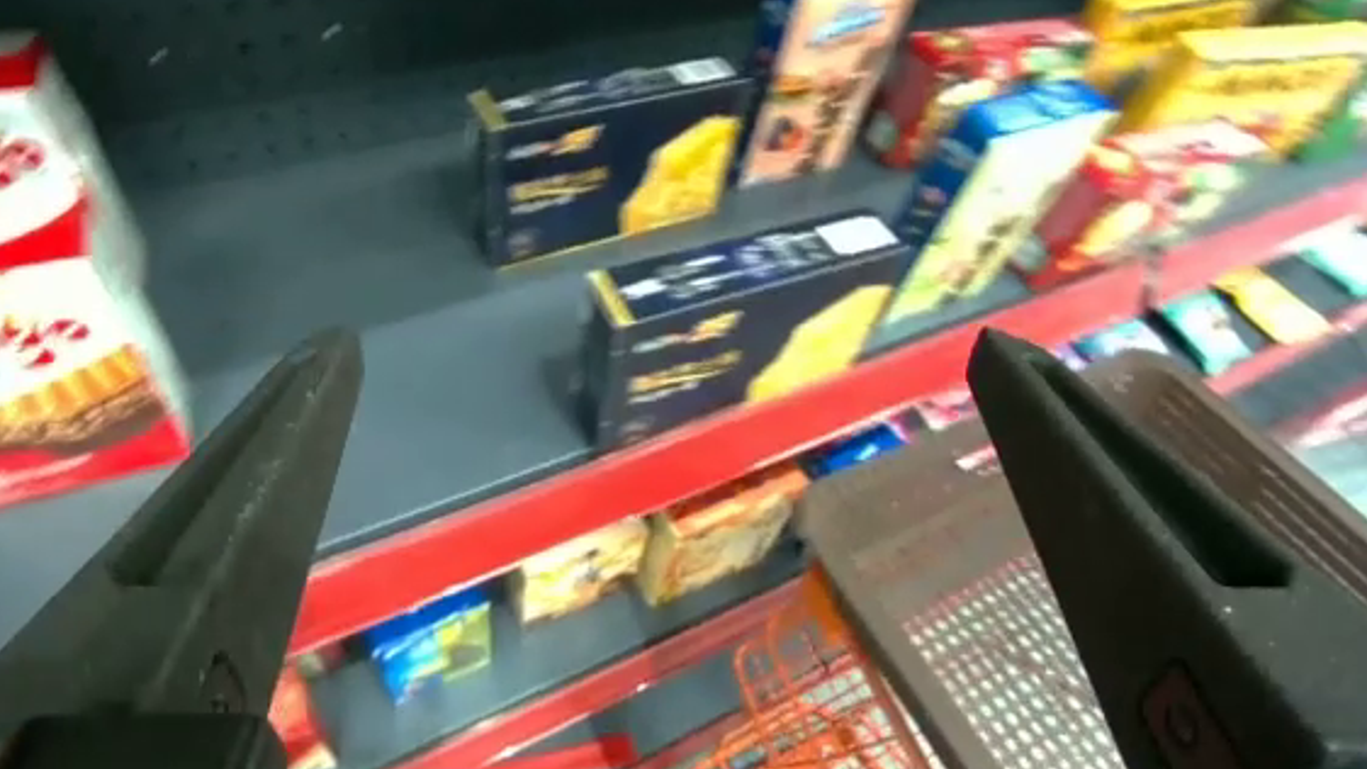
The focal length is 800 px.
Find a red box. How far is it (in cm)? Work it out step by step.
Location: (971, 59)
Opposite edges: (869, 122), (1062, 18)
Size in pixels = √((1062 - 869)² + (122 - 18)²) = 219 px
Real size ≈ 16.8 cm
Distance = focal length · real size / size in pixels = 800 · 16.8 / 219 = 61.4 cm
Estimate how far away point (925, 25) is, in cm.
75.9
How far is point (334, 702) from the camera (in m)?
0.792
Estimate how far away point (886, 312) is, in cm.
50.5
